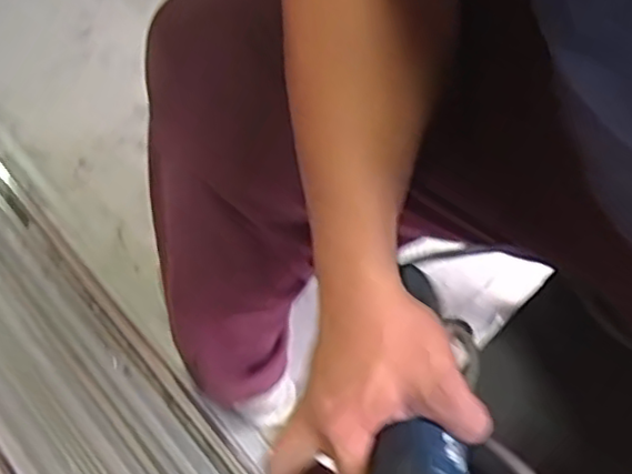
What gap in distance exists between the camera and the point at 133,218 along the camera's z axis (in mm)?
1121

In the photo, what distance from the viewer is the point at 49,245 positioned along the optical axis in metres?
1.087

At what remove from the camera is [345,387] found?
1.364ft

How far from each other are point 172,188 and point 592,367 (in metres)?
0.363

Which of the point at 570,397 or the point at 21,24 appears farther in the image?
the point at 21,24

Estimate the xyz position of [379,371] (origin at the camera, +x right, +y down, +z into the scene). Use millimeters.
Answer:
(36, 78, 411)

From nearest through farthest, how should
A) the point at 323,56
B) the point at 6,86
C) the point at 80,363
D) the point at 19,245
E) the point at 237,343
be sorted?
the point at 323,56
the point at 237,343
the point at 80,363
the point at 19,245
the point at 6,86

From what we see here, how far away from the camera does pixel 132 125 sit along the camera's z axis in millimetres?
1213

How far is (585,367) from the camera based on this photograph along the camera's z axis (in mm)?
494

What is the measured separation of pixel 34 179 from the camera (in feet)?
3.896

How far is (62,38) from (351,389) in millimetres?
1217

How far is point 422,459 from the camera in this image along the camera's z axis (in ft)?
1.370

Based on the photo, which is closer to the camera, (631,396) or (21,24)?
(631,396)

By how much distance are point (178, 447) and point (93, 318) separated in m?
0.241

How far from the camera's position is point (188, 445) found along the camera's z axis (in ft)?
2.969

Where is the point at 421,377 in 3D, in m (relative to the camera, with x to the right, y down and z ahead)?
(0.060, 0.081, 0.409)

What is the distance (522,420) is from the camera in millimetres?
495

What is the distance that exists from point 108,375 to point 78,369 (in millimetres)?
43

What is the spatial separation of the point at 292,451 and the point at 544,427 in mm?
175

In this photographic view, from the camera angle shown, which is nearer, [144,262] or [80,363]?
[80,363]

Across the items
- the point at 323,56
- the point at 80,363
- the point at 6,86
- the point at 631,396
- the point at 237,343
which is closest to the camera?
the point at 323,56

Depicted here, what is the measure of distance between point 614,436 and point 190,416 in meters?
0.601

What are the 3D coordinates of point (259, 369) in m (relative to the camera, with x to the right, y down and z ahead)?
(-0.069, 0.158, 0.832)
